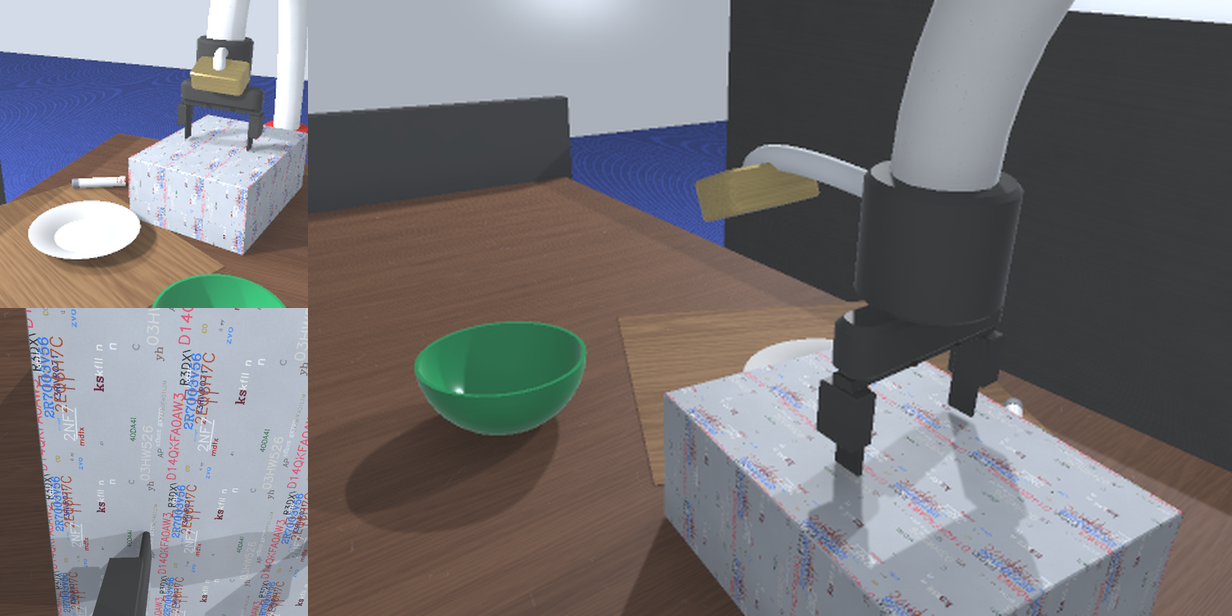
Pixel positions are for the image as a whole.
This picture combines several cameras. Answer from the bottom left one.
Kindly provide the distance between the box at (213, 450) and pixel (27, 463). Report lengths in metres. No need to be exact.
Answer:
About 0.17 metres
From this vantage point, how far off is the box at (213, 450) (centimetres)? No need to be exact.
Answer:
About 12 centimetres
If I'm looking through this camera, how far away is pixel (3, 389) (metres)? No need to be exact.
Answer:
About 0.20 metres
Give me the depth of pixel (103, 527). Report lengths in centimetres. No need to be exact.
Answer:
About 14 centimetres
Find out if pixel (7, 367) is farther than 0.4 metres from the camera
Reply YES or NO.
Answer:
NO
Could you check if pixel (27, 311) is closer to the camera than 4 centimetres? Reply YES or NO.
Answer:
NO
